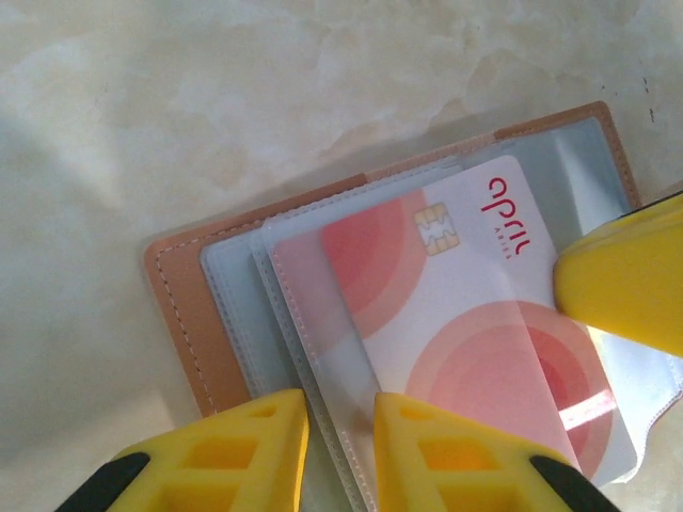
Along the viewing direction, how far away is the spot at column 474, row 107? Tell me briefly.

Approximately 141 millimetres.

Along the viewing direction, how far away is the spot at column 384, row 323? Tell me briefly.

Approximately 98 millimetres.

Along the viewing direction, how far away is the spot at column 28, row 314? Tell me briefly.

Approximately 83 millimetres.

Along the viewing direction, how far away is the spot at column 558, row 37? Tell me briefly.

Approximately 165 millimetres.

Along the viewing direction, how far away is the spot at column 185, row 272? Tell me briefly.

Approximately 95 millimetres.

